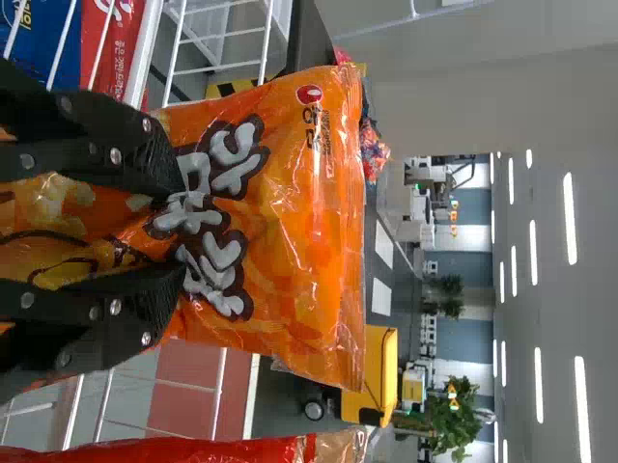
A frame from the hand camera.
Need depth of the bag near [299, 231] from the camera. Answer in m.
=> Approximately 0.151 m.
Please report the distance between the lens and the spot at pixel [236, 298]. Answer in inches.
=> Roughly 6.3 in from the viewpoint.
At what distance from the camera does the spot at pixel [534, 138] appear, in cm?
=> Looks like 184.0 cm.
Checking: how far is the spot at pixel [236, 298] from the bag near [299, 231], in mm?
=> Close to 40 mm.
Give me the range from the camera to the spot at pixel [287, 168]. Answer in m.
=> 0.153 m from the camera.
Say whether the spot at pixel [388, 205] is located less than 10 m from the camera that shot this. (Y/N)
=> Y
